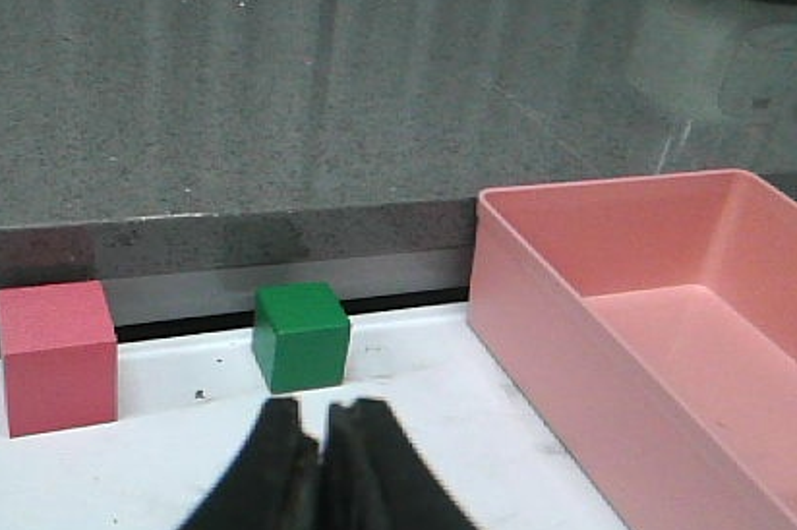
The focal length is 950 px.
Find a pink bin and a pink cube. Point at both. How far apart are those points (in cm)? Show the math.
Pink bin: at (736, 370), depth ≈ 67.1 cm
Pink cube: at (57, 331), depth ≈ 52.3 cm
Gap in the image plane ≈ 43.7 cm
Depth gap = 67.1 - 52.3 = 14.8 cm
Total distance = sqrt(gap in the image plane^2 + depth gap^2) = sqrt(43.7^2 + 14.8^2) = 46.1 cm
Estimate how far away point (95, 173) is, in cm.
61.1
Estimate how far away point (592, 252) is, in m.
0.698
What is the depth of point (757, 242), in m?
0.720
